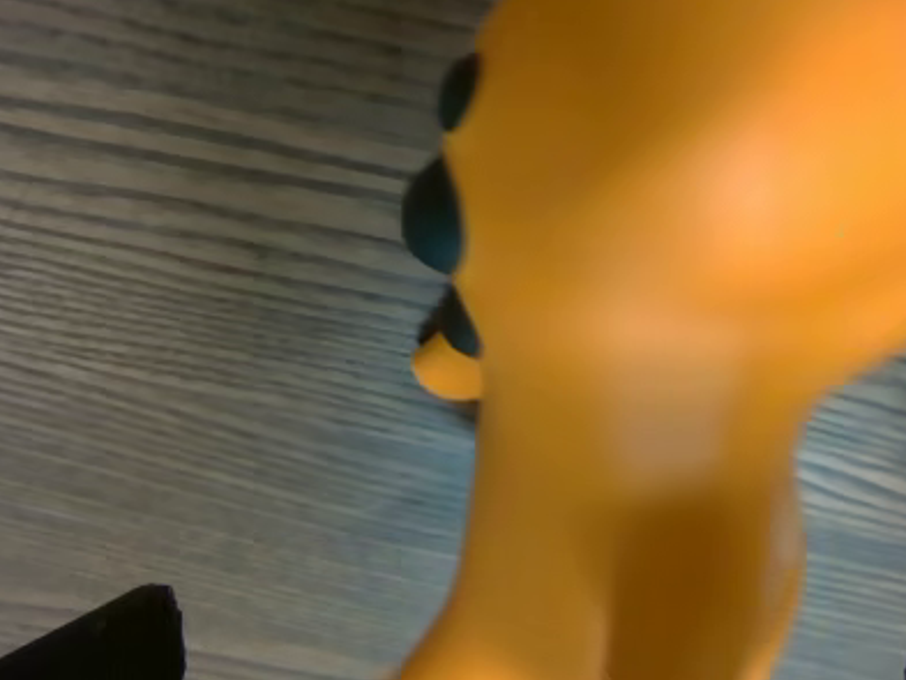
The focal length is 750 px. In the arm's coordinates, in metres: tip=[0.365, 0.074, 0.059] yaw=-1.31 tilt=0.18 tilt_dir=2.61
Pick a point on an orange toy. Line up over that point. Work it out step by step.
Orange toy: pixel (704, 215)
Going straight down, the gripper lands at: (552, 573)
Offset right in the picture ≈ 0.014 m
Offset up in the picture ≈ 0.053 m
Picture right, in the arm's axes = (cos(yaw), sin(yaw)) = (cos(-1.31), sin(-1.31)) = (0.258, -0.966)
Picture up, in the arm's axes = (-sin(yaw), cos(yaw)) = (0.966, 0.258)
Move = offset right * picture right + offset up * picture up = 0.014 * (0.258, -0.966) + 0.053 * (0.966, 0.258) = (0.055, 0.000) m
New position = tip + move = (0.365, 0.074) + (0.055, 0.000) = (0.420, 0.074) m
Distance to move = sqrt(0.055^2 + 0.000^2) = 0.055 m
Lined up before moving (within 0.02 m)? 0.055 >= 0.02, so no
